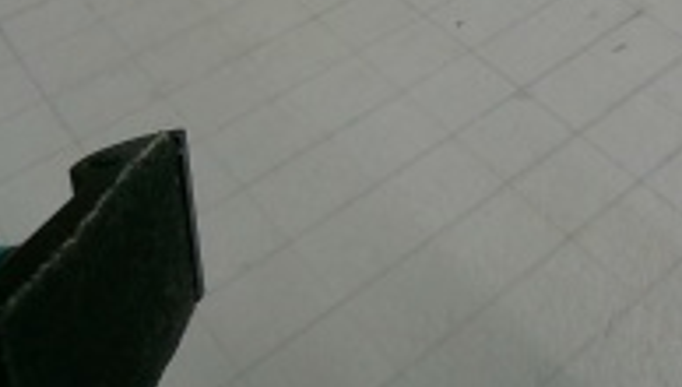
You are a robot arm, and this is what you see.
The z-distance from the camera to point <22, 181> is 19 centimetres.
Point <290, 350> sits 16 centimetres from the camera.
Point <479, 307> lies at roughly 16 centimetres from the camera.
In camera coordinates, point <5, 100> has a depth of 21 centimetres.
From the lens, point <652, 54> is about 20 centimetres away.
